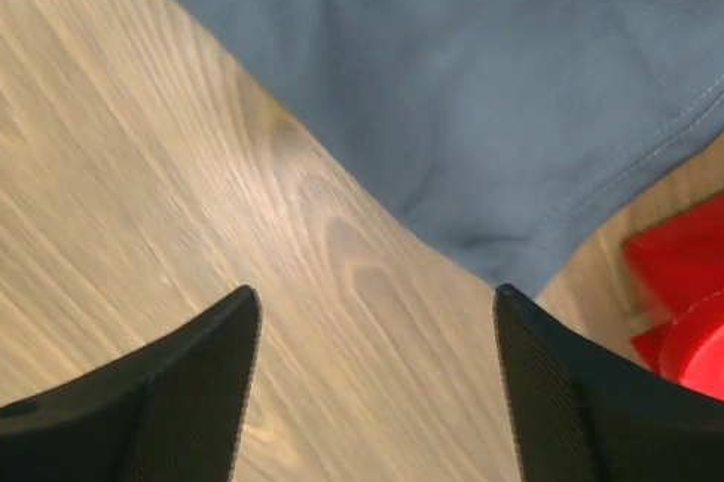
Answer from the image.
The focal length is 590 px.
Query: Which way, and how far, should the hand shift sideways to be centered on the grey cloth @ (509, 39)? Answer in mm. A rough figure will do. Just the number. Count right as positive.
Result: 44
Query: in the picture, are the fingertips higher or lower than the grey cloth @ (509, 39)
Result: lower
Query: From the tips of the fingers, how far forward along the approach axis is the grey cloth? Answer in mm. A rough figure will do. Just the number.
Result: 88
